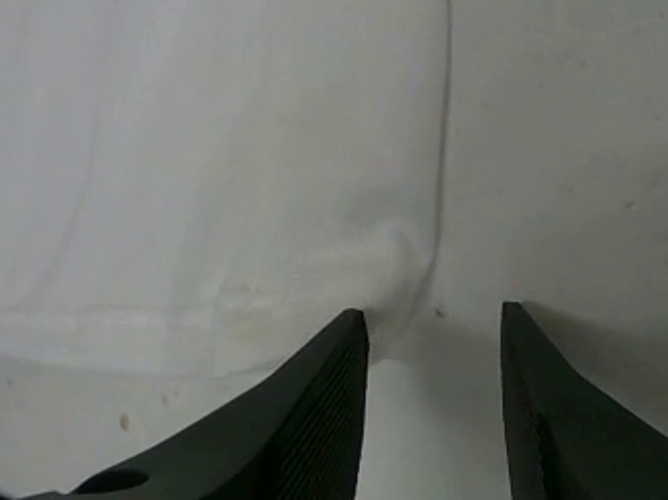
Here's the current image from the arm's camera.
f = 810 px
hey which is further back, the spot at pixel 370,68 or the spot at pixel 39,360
The spot at pixel 39,360 is further.
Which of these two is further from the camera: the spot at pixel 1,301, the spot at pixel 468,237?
The spot at pixel 1,301 is more distant.
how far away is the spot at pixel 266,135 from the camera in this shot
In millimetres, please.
Looks like 187 mm.
